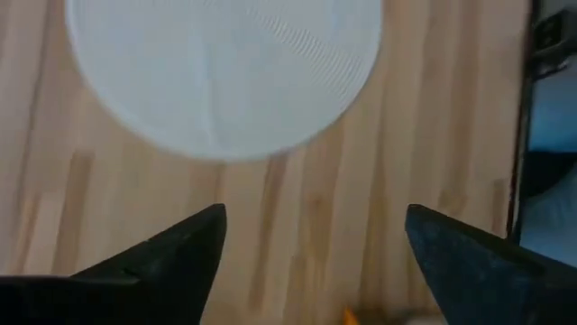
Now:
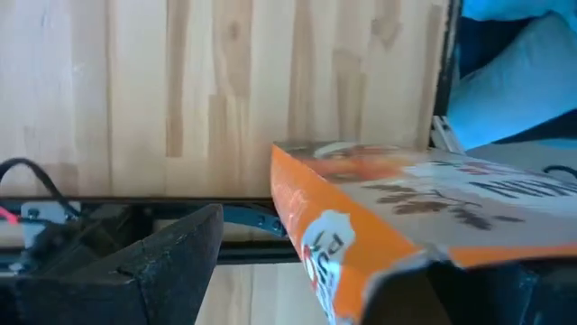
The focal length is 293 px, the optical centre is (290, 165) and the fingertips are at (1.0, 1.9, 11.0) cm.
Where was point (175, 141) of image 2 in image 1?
[257, 298]
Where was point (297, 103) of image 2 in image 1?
[370, 269]
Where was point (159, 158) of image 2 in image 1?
[241, 316]
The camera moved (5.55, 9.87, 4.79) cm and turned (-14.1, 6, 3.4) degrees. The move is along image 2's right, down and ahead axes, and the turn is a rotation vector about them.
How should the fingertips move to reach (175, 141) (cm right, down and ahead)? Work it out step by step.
Match in image 1: (257, 298)
Lens distortion: small
Corrected for the turn = (257, 298) rotated by (14.1, -6, -3.4) degrees = (235, 222)
Disparity in y = 222 - 141 = 81 px
Pixels from centre = 222 - 165 = 57 px
Depth = (focal length * move down - pixels from centre * move ahead) / disparity = (293 * 9.87 - 57 * 4.79) / 81 = (2891.91 - 273.03) / 81 = 2618.88 / 81 = 32.3 cm
Right of the camera = (x - centre x) * depth / focal length = (175 - 290) * 32.3 / 293 = -12.7 cm
Down from the camera = (y - centre y) * depth / focal length = (141 - 165) * 32.3 / 293 = -2.6 cm
From the fingertips = (right, down, depth) - fingertips = (-12.7, -2.6, 32.3) - (1.0, 1.9, 11.0) = (-13.7, -4.5, 21.3) cm
Would the fingertips close on that exact spot? no
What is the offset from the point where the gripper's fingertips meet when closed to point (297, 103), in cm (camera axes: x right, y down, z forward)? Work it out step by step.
Match in image 1: (370, 269)
Lens distortion: small
Corrected for the turn = (370, 269) rotated by (14.1, -6, -3.4) degrees = (338, 188)
Disparity in y = 188 - 103 = 85 px
Pixels from centre = 188 - 165 = 23 px
Depth = (focal length * move down - pixels from centre * move ahead) / disparity = (293 * 9.87 - 23 * 4.79) / 85 = (2891.91 - 110.17) / 85 = 2781.74 / 85 = 32.7 cm
Right of the camera = (x - centre x) * depth / focal length = (297 - 290) * 32.7 / 293 = 0.8 cm
Down from the camera = (y - centre y) * depth / focal length = (103 - 165) * 32.7 / 293 = -6.9 cm
From the fingertips = (right, down, depth) - fingertips = (0.8, -6.9, 32.7) - (1.0, 1.9, 11.0) = (-0.2, -8.8, 21.7) cm
Would the fingertips close on that exact spot? no
